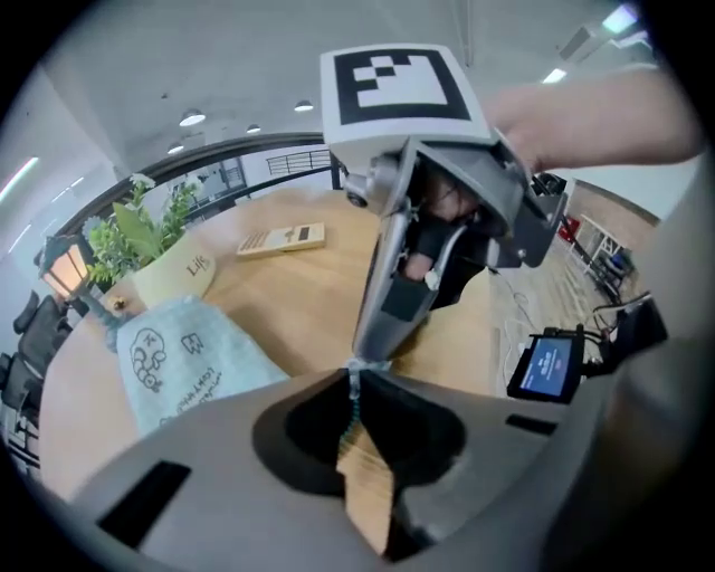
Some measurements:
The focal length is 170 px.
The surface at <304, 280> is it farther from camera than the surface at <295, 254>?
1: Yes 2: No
2
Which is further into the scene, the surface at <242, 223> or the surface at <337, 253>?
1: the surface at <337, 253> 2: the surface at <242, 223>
2
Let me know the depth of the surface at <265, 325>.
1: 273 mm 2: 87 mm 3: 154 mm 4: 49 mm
3
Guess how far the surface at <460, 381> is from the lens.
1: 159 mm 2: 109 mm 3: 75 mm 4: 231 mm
2
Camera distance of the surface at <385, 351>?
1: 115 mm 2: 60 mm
1
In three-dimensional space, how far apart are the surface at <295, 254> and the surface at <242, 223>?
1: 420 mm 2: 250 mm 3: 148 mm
2
